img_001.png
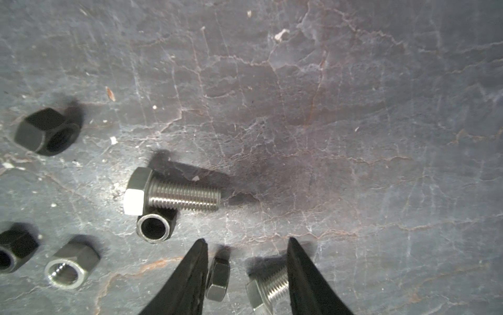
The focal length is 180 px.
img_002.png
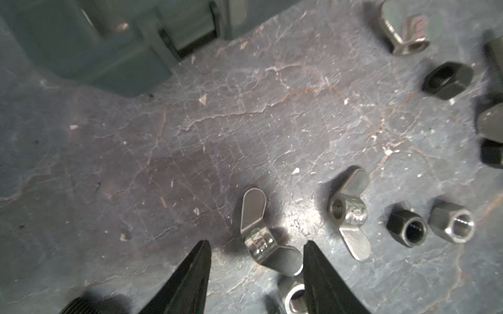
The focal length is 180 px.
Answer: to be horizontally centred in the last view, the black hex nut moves left.
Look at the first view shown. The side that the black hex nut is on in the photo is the left.
